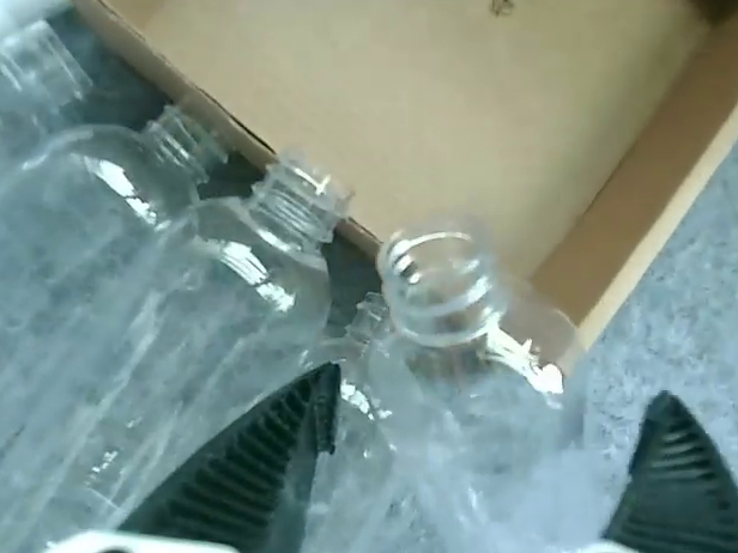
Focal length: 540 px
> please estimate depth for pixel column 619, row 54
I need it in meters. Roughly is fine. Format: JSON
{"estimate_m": 0.18}
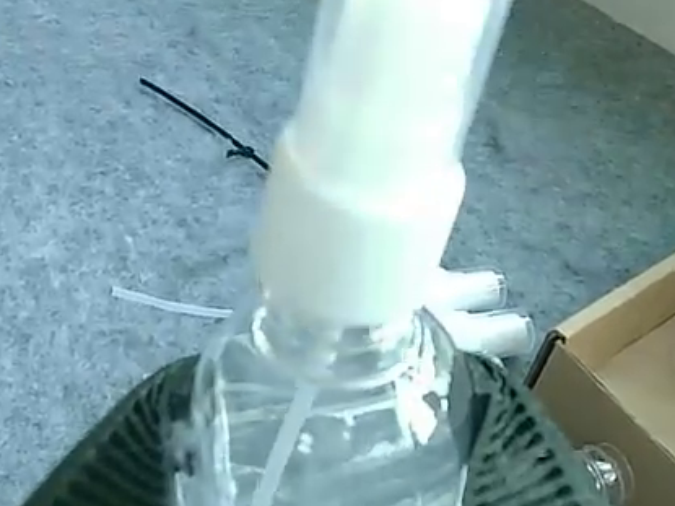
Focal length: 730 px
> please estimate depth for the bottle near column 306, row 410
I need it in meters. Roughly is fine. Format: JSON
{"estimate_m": 0.11}
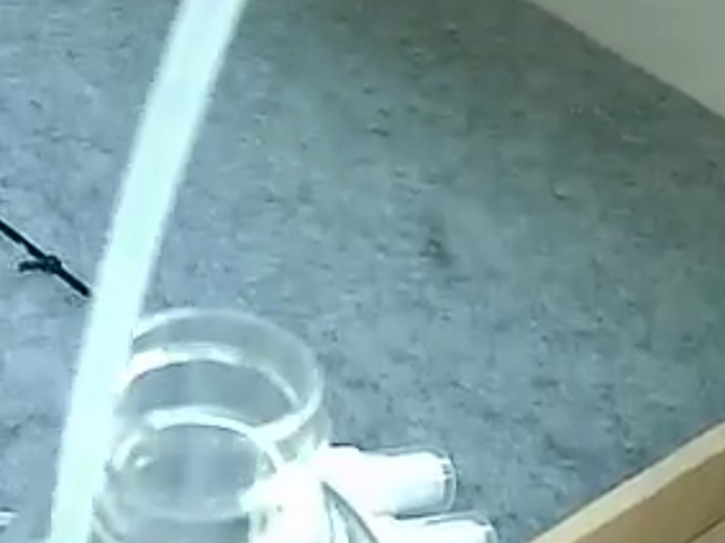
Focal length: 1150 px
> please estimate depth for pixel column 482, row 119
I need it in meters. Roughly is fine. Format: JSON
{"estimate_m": 0.47}
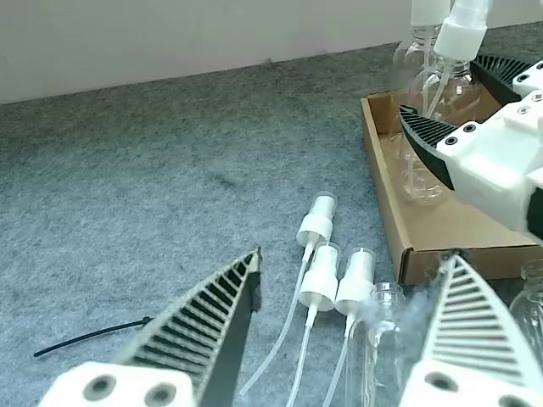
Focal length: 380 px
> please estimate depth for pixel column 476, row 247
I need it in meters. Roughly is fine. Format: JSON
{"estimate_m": 0.21}
